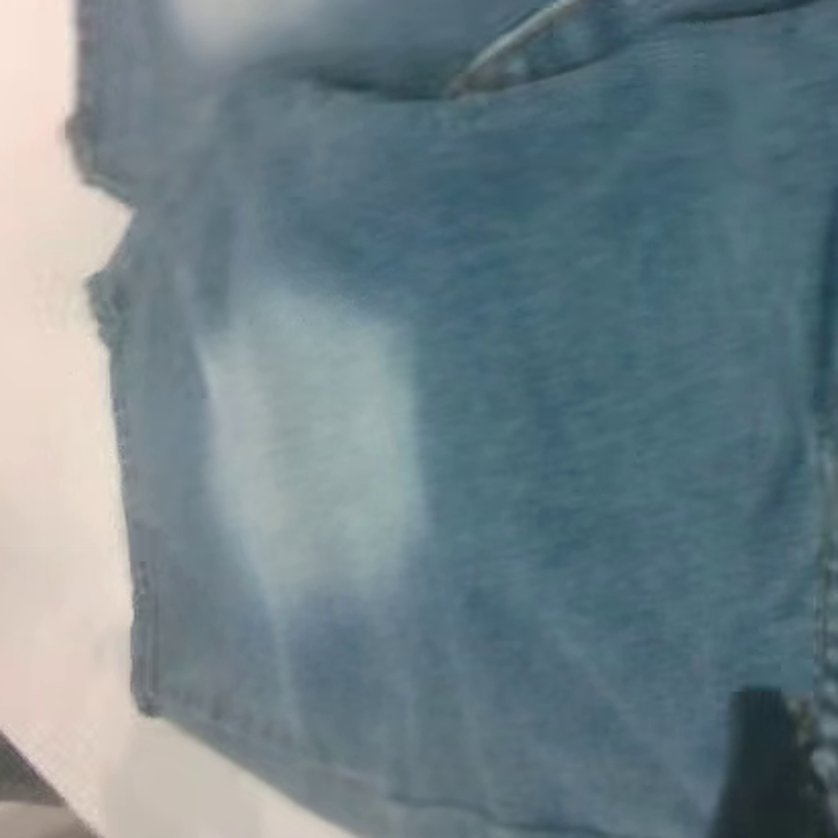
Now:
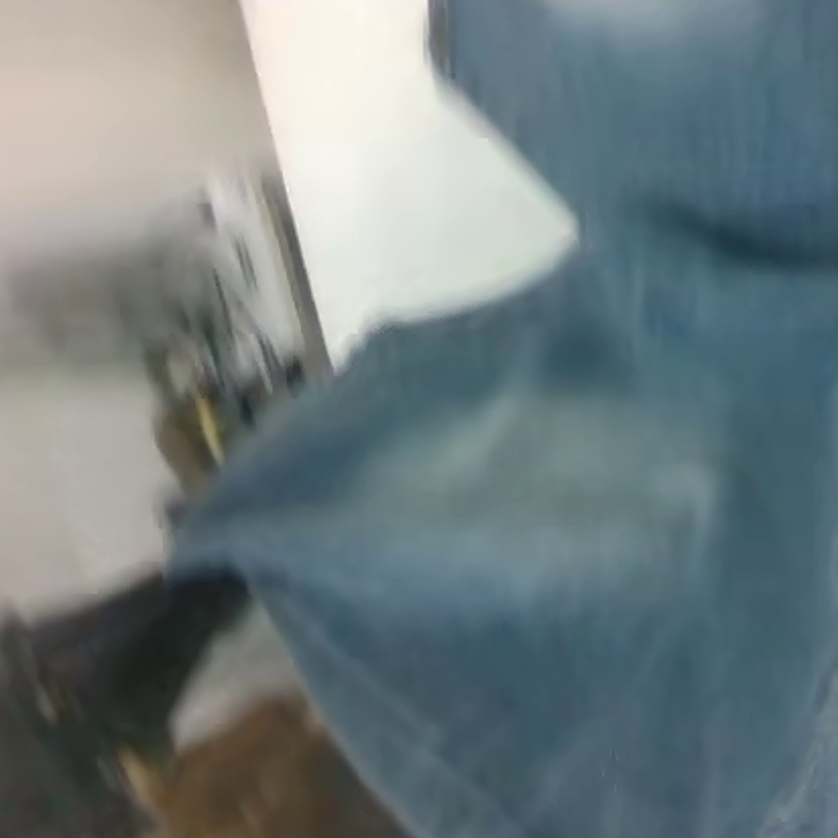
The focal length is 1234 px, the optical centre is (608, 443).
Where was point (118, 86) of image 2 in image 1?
out of view
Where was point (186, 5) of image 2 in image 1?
out of view
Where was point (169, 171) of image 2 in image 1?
out of view
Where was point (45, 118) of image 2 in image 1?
out of view
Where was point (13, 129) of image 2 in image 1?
out of view
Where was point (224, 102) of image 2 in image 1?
out of view
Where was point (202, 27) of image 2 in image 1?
out of view
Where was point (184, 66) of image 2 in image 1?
out of view
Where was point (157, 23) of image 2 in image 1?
out of view
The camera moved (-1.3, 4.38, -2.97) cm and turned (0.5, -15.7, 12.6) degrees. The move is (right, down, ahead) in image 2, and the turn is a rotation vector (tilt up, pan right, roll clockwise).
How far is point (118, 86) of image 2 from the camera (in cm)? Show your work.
Match in image 1: out of view, so can't triangulate
Depth by eye ≈ 100.9 cm
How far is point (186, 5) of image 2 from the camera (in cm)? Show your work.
Match in image 1: out of view, so can't triangulate
Depth by eye ≈ 102.8 cm
